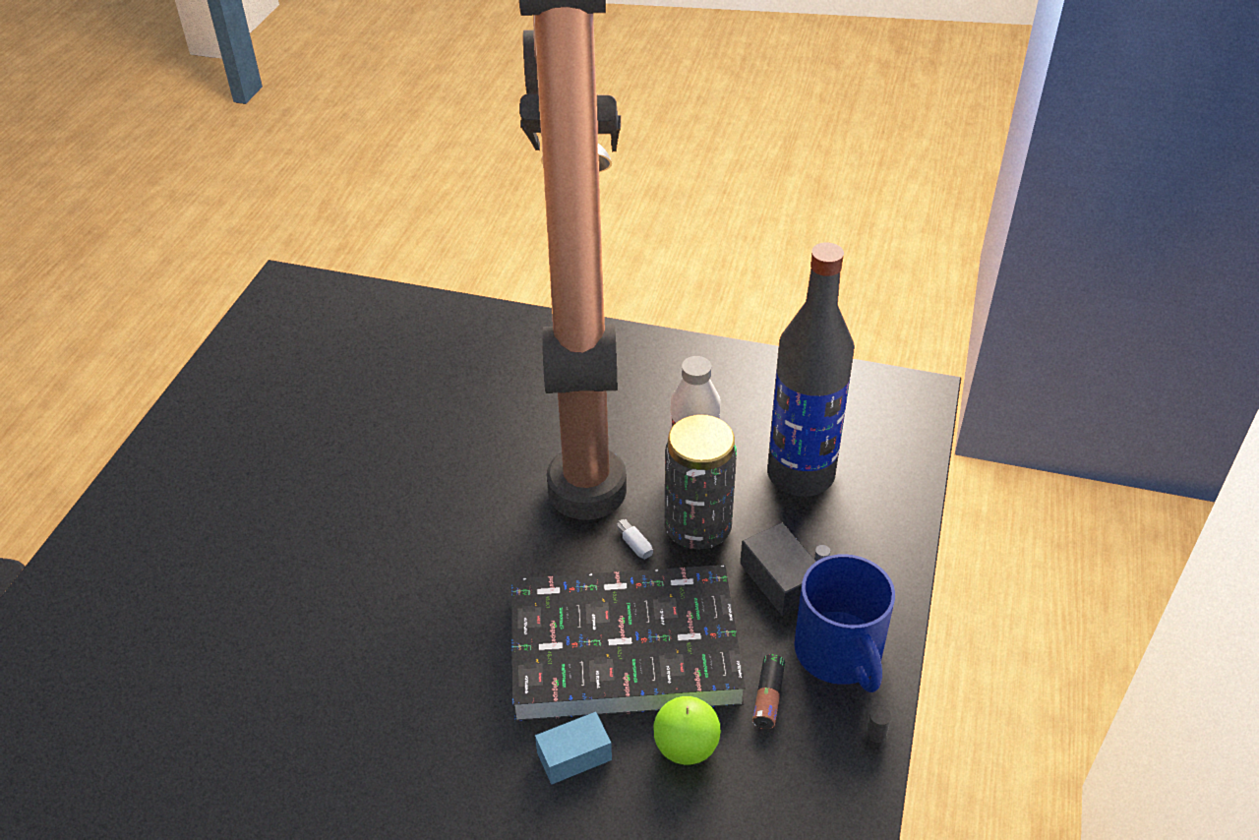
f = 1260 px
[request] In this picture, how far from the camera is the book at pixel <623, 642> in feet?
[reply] roughly 3.9 feet
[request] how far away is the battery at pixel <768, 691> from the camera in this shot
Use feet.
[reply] roughly 3.8 feet
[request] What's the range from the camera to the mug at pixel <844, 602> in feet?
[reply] roughly 4.1 feet
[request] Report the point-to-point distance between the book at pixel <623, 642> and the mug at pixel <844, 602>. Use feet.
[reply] roughly 0.7 feet
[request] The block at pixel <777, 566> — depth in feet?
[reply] roughly 4.1 feet
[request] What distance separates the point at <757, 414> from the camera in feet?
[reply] roughly 4.8 feet
